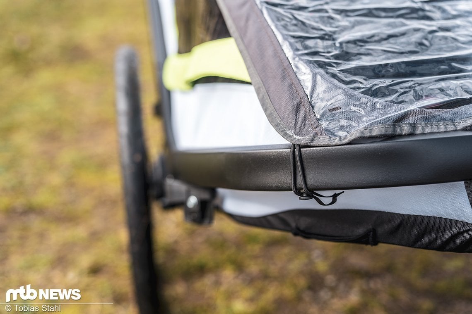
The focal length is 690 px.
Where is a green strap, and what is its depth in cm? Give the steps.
Location: (205, 65)
Edge pixels: (162, 74), (240, 56)
Apparent size = sqrt((240 - 162)**2 + (74 - 56)**2) = 80 px
True size ~ 11.0 cm
Distance from the camera = focal length * true size / apparent size = 690 * 11.0 / 80 = 94.9 cm
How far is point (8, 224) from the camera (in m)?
1.412
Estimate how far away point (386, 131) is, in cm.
71.8
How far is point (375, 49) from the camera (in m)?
0.835
